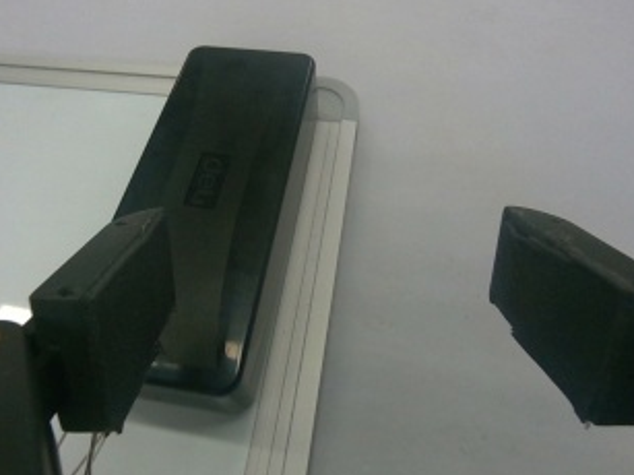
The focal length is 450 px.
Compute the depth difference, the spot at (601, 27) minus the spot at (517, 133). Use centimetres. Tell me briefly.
The spot at (601, 27) is farther by 3.7 cm.
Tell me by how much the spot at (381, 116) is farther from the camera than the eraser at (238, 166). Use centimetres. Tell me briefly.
That's about 6.1 cm.
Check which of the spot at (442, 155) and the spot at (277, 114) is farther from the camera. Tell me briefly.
My answer is the spot at (442, 155).
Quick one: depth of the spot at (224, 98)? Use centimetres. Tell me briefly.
About 15.7 cm.
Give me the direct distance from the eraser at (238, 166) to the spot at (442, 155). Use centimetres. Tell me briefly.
I'd say 9.3 cm.
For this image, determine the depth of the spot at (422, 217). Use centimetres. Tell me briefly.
Somewhere near 17.6 cm.
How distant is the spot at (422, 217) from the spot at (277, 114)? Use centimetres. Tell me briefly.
Approximately 6.8 cm.
